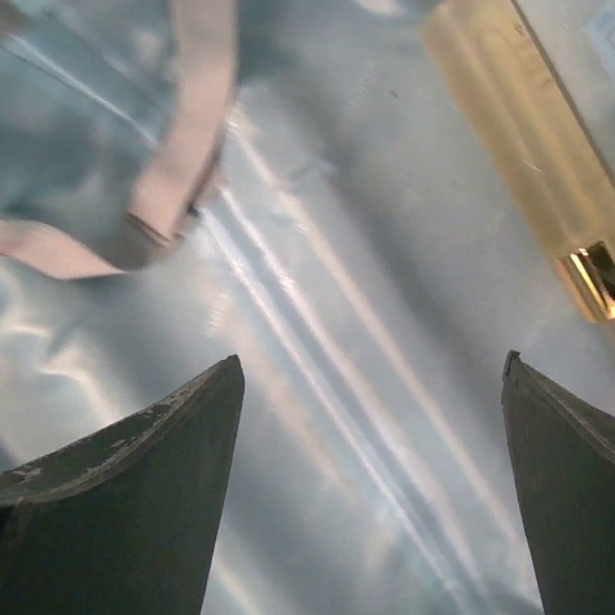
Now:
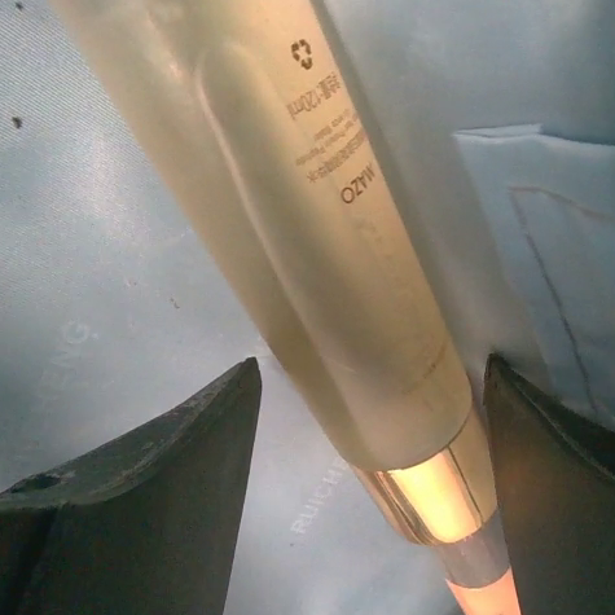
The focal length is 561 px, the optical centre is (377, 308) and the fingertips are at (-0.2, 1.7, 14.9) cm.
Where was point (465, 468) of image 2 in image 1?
out of view
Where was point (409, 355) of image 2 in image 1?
[574, 176]
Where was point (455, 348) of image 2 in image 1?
[605, 174]
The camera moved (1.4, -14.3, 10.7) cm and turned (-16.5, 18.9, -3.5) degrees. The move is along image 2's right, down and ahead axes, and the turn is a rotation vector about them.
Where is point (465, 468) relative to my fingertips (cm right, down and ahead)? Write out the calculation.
In image 1: out of view, so can't triangulate
Estimated depth ≈ 15.7 cm
Right of the camera = (x - centre x) · depth / focal length = (465 - 377) · 15.7 / 561 = 2.5 cm
Down from the camera = (y - centre y) · depth / focal length = (468 - 308) · 15.7 / 561 = 4.5 cm
From the fingertips = (right, down, depth) - fingertips = (2.5, 4.5, 15.7) - (-0.2, 1.7, 14.9) = (2.7, 2.8, 0.8) cm
If I closed now, would that point be between the fingertips? no
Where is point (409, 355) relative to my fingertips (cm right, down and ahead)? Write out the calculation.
In image 1: (574, 176)
Lens distortion: small
Without the rotation = (574, 176) rotated by (16.5, -18.9, 3.5) degrees = (404, 9)
Parallax in y = 9 - 355 = -346 px
Pixels from centre = 9 - 308 = -299 px
Depth = (focal length · move down - pixels from centre · move ahead) / parallax = (561 · (-14.3) - (-299) · 10.7) / (-346) = (-8022.3 - (-3199.3)) / (-346) = -4823 / (-346) = 13.9 cm
Right of the camera = (x - centre x) · depth / focal length = (409 - 377) · 13.9 / 561 = 0.8 cm
Down from the camera = (y - centre y) · depth / focal length = (355 - 308) · 13.9 / 561 = 1.2 cm
From the fingertips = (right, down, depth) - fingertips = (0.8, 1.2, 13.9) - (-0.2, 1.7, 14.9) = (1.0, -0.5, -1.0) cm
If I closed now, would that point be between the fingertips? maybe
